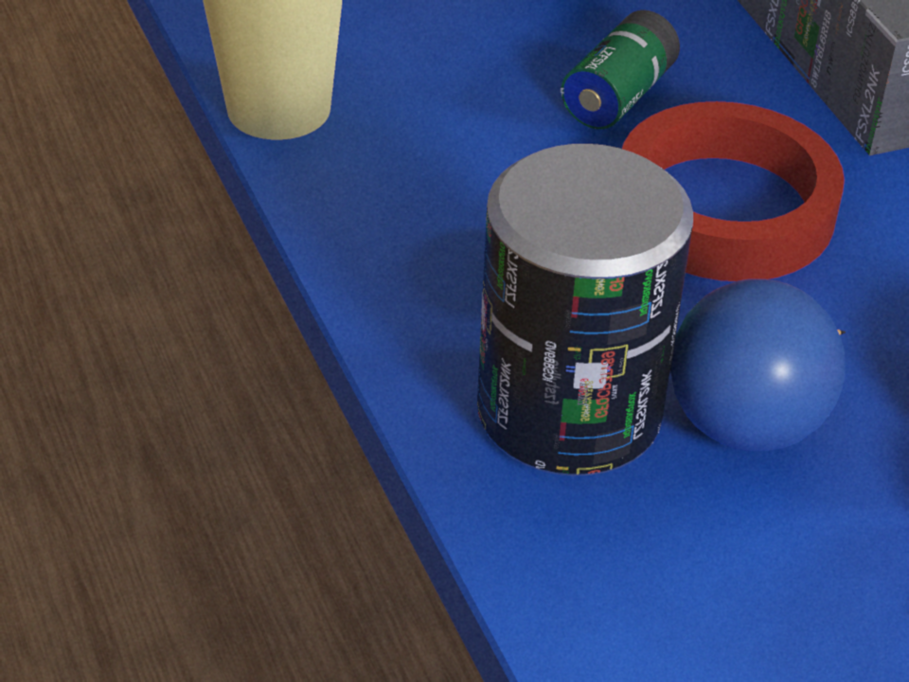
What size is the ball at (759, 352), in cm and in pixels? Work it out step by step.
Actual span ≈ 6.5 cm
Endpoints: (745, 450), (771, 280)
Apparent span = √((771 - 745)² + (450 - 280)²) = 172 px
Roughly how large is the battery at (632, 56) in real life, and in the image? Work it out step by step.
Actual span ≈ 6.8 cm
Endpoints: (573, 116), (668, 21)
Apparent span = √((668 - 573)² + (116 - 21)²) = 134 px
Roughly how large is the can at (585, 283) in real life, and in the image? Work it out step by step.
Actual span ≈ 12.6 cm
Endpoints: (576, 474), (593, 144)
Apparent span = √((593 - 576)² + (474 - 144)²) = 330 px
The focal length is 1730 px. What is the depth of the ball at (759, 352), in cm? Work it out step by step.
Distance from the camera = focal length × actual span / apparent span = 1730 × 6.5 / 172 = 65.4 cm
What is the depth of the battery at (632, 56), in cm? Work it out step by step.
Distance from the camera = focal length × actual span / apparent span = 1730 × 6.8 / 134 = 87.8 cm
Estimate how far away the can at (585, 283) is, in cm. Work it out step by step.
Distance from the camera = focal length × actual span / apparent span = 1730 × 12.6 / 330 = 66.1 cm
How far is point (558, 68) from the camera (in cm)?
87.0
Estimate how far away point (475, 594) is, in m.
0.628
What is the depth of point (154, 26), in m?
0.899
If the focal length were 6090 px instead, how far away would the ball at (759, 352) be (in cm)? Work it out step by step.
Distance from the camera = focal length × actual span / apparent span = 6090 × 6.5 / 172 = 230.1 cm
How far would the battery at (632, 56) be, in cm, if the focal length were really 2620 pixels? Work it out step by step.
Distance from the camera = focal length × actual span / apparent span = 2620 × 6.8 / 134 = 133.0 cm
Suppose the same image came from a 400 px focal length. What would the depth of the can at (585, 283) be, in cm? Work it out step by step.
Distance from the camera = focal length × actual span / apparent span = 400 × 12.6 / 330 = 15.3 cm
